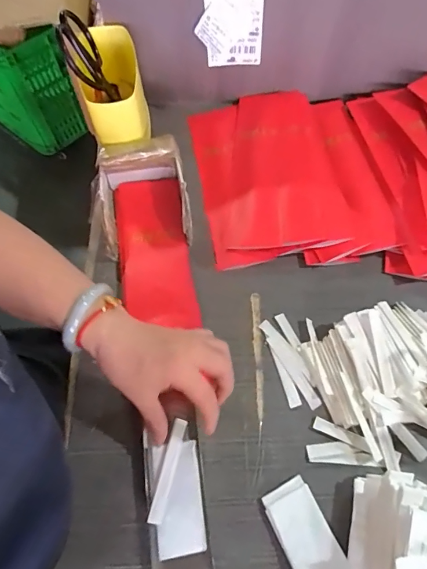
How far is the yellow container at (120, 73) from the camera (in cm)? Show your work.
Edge pixels: (95, 27), (121, 143)
Actual span ≈ 15.9 cm
Apparent span = √((121 - 95)² + (143 - 27)²) = 119 px
Focal length ≈ 410 px
Depth = focal length × actual span / apparent span = 410 × 15.9 / 119 = 54.8 cm
